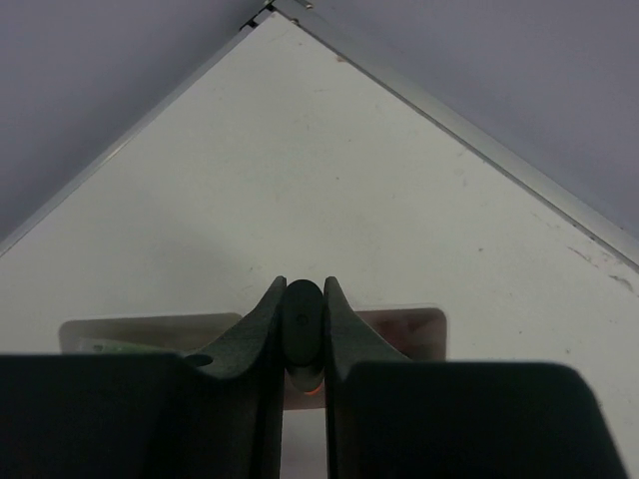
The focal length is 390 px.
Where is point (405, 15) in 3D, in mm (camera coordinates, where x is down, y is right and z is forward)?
(-207, 73, 351)

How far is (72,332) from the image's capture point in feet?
0.615

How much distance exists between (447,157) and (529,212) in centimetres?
8.9

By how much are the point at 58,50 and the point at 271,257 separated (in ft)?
0.776

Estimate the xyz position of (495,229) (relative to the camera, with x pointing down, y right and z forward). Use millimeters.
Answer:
(-12, 151, 344)

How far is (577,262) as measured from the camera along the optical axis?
13.24 inches

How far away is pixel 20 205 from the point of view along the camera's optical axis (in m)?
0.352

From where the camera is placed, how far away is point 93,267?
32.9 cm

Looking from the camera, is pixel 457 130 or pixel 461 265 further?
pixel 457 130

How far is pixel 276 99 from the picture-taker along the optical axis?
1.244 feet

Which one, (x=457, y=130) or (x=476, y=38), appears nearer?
(x=476, y=38)

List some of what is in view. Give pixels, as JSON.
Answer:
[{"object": "orange highlighter", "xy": [311, 387]}]

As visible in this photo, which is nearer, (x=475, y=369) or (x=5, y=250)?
(x=475, y=369)

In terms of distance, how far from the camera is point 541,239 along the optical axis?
342 mm

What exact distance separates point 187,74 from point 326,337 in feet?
1.322

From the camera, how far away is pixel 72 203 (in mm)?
345

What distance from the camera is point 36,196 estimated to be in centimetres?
35.6

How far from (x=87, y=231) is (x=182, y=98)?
15.3 cm
